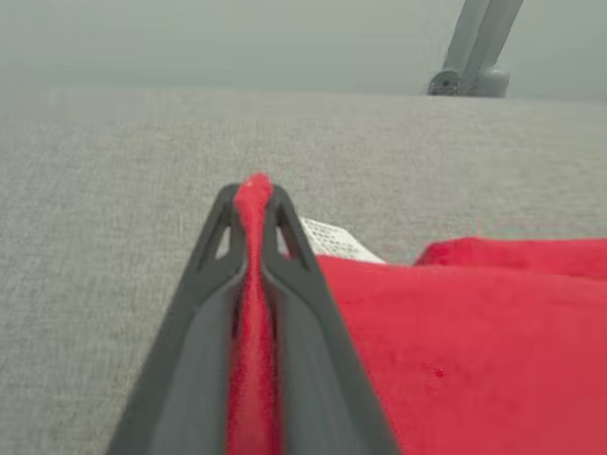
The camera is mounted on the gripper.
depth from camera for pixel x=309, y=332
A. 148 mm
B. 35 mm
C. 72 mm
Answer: C. 72 mm
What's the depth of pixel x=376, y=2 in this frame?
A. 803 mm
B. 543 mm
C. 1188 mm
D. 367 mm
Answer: B. 543 mm
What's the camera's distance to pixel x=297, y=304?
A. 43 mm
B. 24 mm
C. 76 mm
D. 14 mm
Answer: C. 76 mm
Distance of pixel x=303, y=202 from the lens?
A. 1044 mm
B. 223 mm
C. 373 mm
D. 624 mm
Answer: B. 223 mm
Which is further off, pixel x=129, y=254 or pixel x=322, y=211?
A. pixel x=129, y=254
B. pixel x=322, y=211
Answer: B. pixel x=322, y=211
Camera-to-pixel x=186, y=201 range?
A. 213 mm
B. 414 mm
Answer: A. 213 mm
